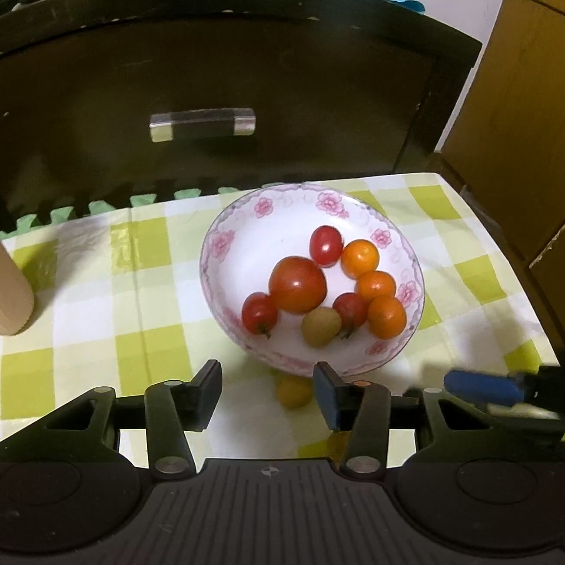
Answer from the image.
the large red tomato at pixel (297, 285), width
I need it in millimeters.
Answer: 42mm
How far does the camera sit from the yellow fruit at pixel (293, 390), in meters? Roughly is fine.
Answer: 0.22m
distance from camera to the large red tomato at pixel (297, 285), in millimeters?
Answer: 233mm
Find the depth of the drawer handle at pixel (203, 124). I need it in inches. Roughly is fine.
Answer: 10in
